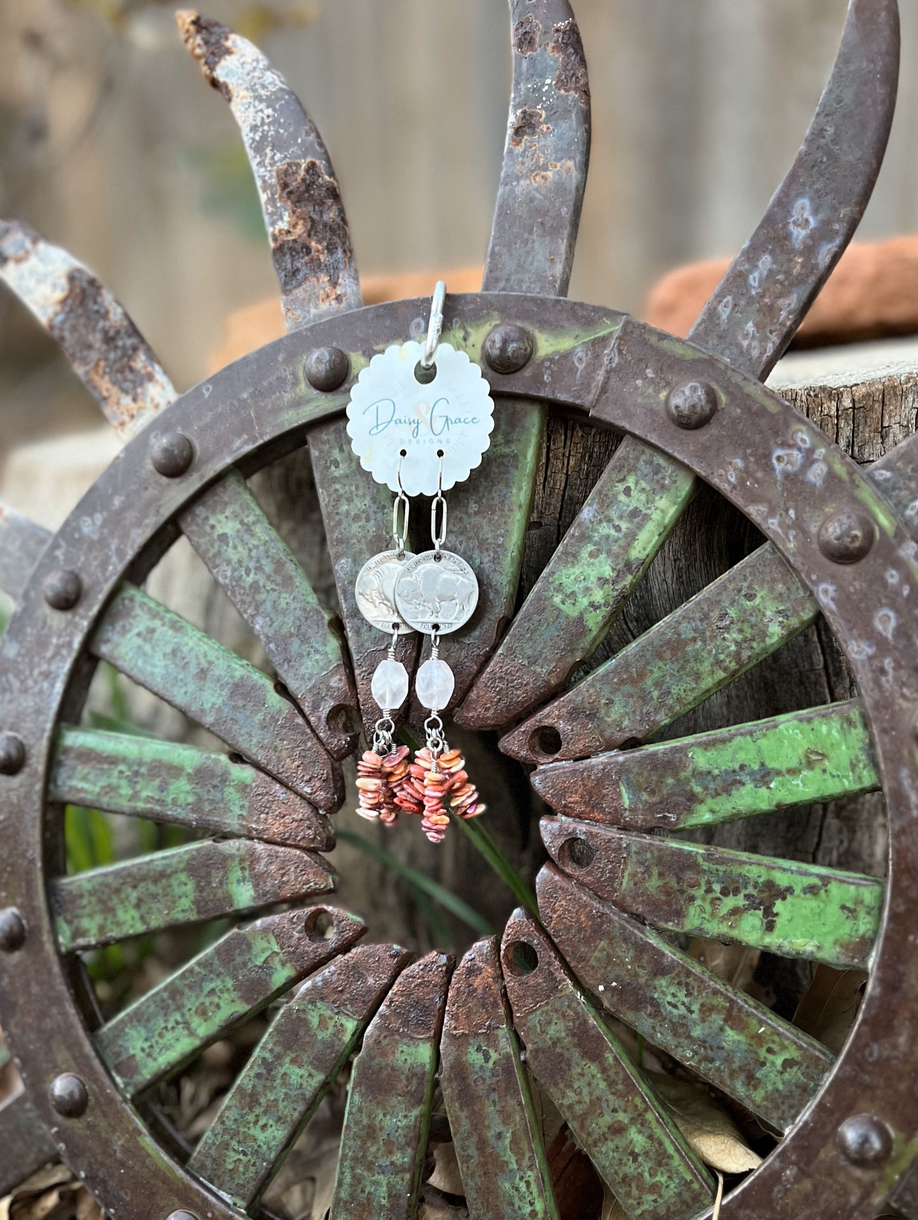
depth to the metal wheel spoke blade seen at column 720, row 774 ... 0.42 m
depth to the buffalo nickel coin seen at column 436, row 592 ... 0.43 m
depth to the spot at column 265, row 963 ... 0.44 m
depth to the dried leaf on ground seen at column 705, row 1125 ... 0.45 m
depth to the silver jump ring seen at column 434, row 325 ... 0.43 m
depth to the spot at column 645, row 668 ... 0.42 m
